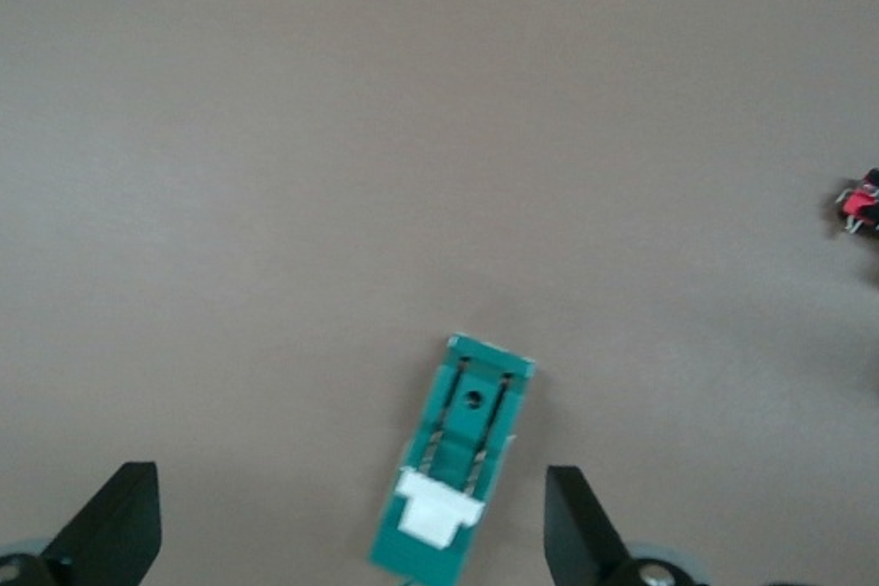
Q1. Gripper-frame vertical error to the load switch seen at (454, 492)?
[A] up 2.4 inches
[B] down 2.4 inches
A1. B

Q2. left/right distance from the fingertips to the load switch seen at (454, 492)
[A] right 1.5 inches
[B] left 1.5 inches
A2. A

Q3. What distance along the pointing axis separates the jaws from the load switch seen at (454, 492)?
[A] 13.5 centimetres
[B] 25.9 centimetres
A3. A

